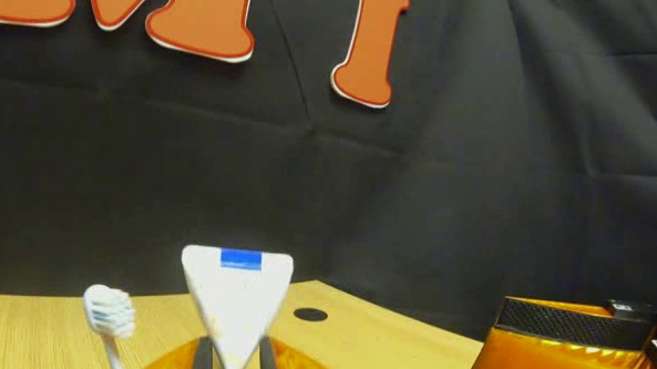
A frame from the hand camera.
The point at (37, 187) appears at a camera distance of 33.4 centimetres.
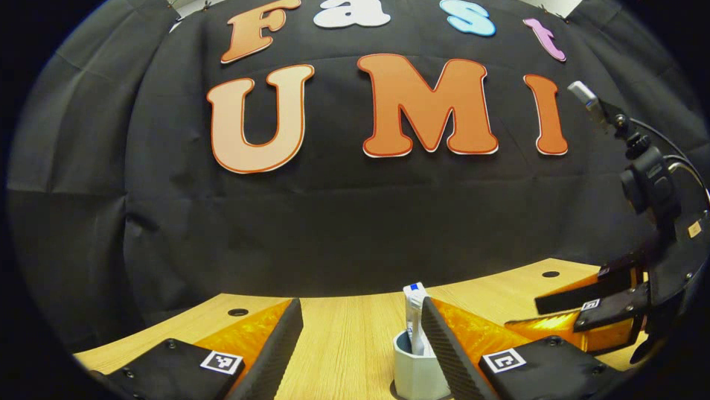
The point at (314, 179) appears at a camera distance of 58.1 centimetres.
